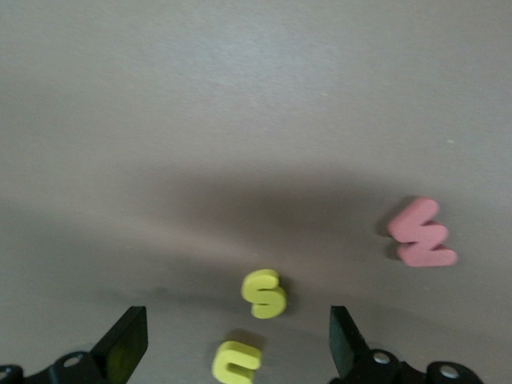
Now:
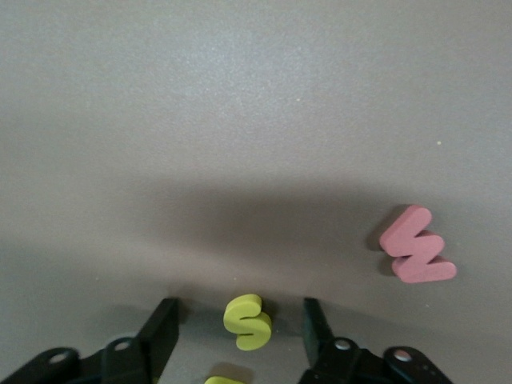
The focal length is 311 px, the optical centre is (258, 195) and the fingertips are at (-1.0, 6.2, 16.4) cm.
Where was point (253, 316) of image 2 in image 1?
[270, 288]
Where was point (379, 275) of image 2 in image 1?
[386, 259]
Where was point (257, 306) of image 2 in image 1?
[274, 280]
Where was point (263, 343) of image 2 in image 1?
[277, 313]
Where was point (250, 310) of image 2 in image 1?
[267, 283]
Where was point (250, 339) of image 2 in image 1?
[266, 309]
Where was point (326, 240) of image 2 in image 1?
[339, 224]
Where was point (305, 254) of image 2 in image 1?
[319, 236]
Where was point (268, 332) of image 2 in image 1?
[282, 304]
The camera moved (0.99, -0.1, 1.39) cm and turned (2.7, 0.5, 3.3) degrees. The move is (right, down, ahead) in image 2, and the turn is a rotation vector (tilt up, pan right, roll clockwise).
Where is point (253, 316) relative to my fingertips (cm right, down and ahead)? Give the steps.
In image 1: (270, 288)
Lens distortion: small
With the camera's turn undone = (270, 288) rotated by (-2.7, -0.5, -3.3) degrees = (273, 303)
Parallax in x = 273 - 253 = 20 px
Pixels from centre = 273 - 258 = 15 px
Depth = (focal length × move right - pixels from centre × move ahead) / parallax = (311 × 0.99 - 15 × 1.39) / 20 = (307.89 - 20.85) / 20 = 287.04 / 20 = 14.4 cm
Right of the camera = (x - centre x) × depth / focal length = (253 - 258) × 14.4 / 311 = -0.2 cm
Down from the camera = (y - centre y) × depth / focal length = (316 - 195) × 14.4 / 311 = 5.6 cm
From the fingertips = (right, down, depth) - fingertips = (-0.2, 5.6, 14.4) - (-1.0, 6.2, 16.4) = (0.8, -0.6, -2.0) cm
Would the fingertips close on that exact spot? yes
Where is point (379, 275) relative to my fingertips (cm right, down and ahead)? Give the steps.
In image 1: (386, 259)
Lens distortion: small
With the camera's turn undone = (386, 259) rotated by (-2.7, -0.5, -3.3) degrees = (388, 267)
Parallax in x = 388 - 379 = 9 px, too small to triangulate
Estimated depth ≈ 14.7 cm
Right of the camera = (x - centre x) × depth / focal length = (379 - 258) × 14.7 / 311 = 5.7 cm
Down from the camera = (y - centre y) × depth / focal length = (275 - 195) × 14.7 / 311 = 3.8 cm
From the fingertips = (right, down, depth) - fingertips = (5.7, 3.8, 14.7) - (-1.0, 6.2, 16.4) = (6.7, -2.4, -1.7) cm
Would the fingertips close on that exact spot? no
